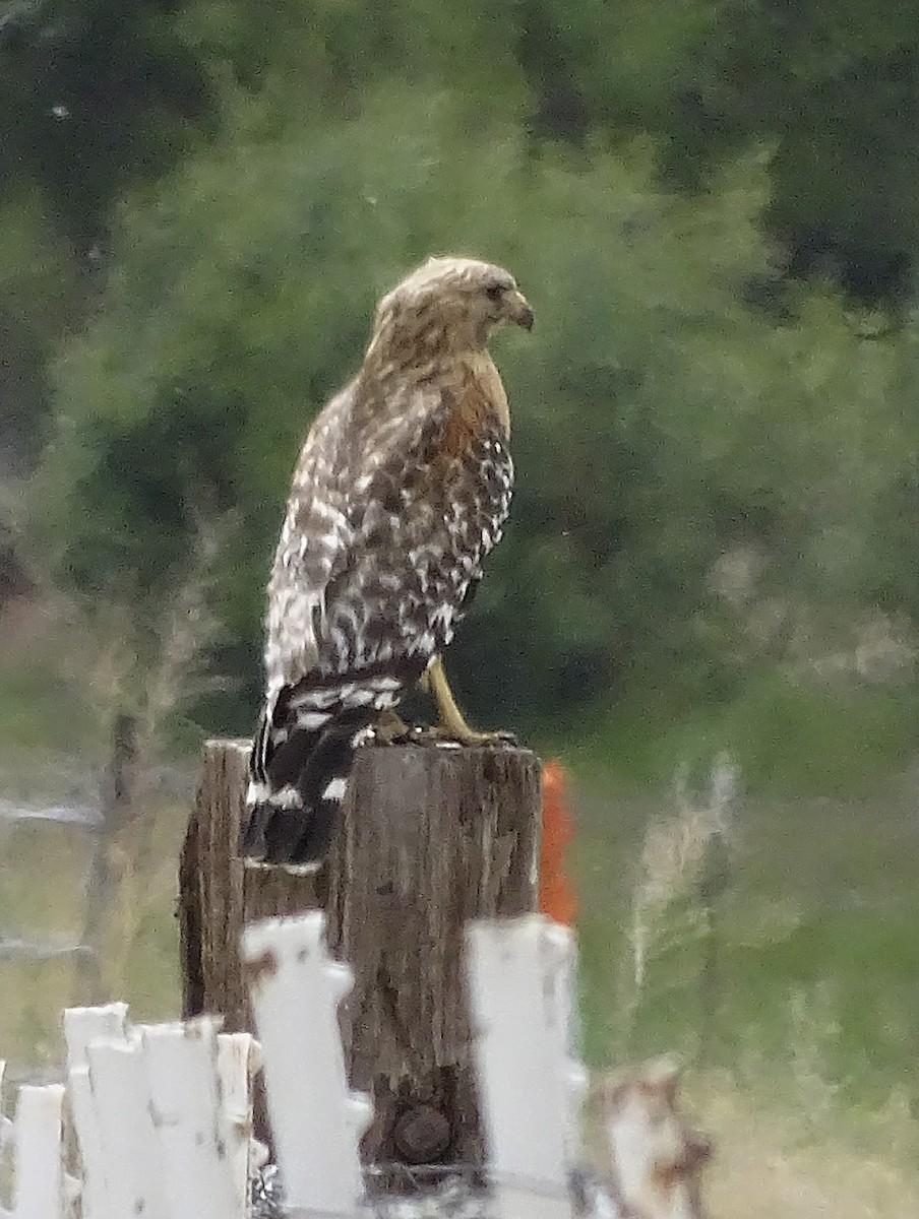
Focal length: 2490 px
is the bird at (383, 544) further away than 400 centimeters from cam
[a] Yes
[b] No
b
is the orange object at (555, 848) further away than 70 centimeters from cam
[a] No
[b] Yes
b
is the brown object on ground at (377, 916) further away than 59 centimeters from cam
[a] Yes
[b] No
a
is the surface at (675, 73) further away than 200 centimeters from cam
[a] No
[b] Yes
b
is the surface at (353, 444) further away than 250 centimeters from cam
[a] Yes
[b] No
b
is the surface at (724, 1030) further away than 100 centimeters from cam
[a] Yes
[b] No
a
